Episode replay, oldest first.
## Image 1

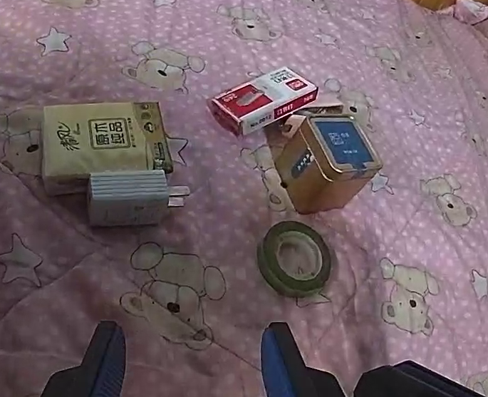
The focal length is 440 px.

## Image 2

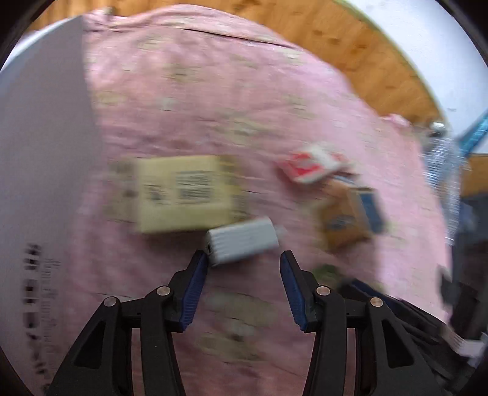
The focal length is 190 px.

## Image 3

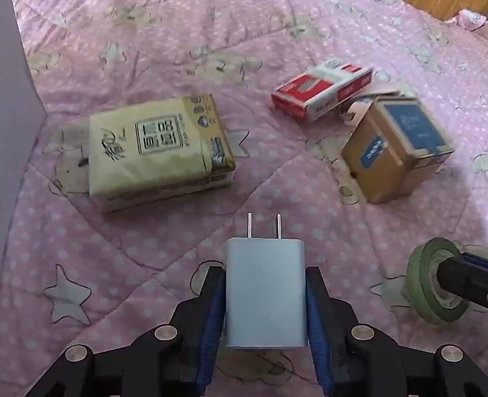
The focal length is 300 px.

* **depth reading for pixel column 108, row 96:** 0.19 meters
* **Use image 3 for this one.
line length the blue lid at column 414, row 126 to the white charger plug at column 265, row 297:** 0.13 meters
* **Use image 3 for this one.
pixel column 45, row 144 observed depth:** 0.16 meters
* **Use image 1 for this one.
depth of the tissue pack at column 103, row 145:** 0.24 meters
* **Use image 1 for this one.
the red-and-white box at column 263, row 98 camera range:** 0.31 meters
